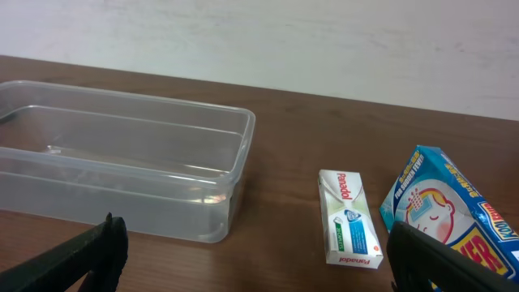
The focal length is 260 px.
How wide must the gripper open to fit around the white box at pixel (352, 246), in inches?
Best guess: 2.0 in.
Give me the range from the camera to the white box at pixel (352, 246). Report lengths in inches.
Somewhere near 10.1 in.
